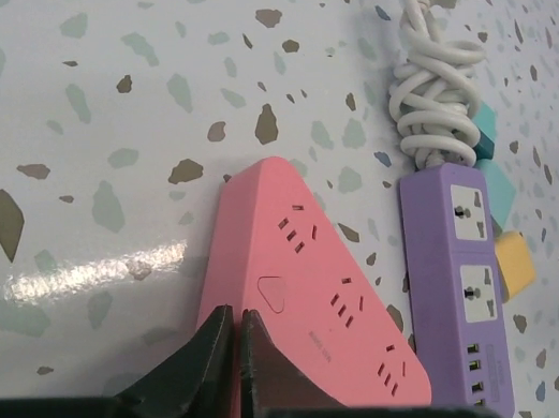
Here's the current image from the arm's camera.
### Would an arrow drawn from the gripper pointing away from the yellow plug aim to the right or left?
Left

### If the image is cropped to the columns between its left edge and the yellow plug's center, is the pink power strip's center inside the crop?
Yes

### If the yellow plug were put where the pink power strip is and the pink power strip where the yellow plug is, would the pink power strip be moving away from the camera?
Yes

